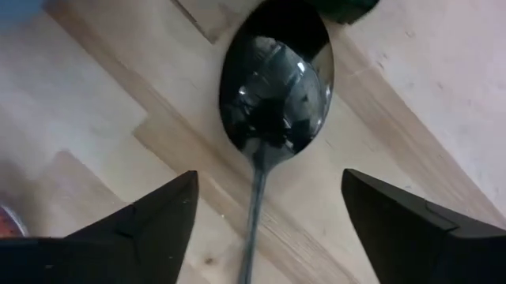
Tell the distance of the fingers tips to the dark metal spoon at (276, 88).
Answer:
40 millimeters
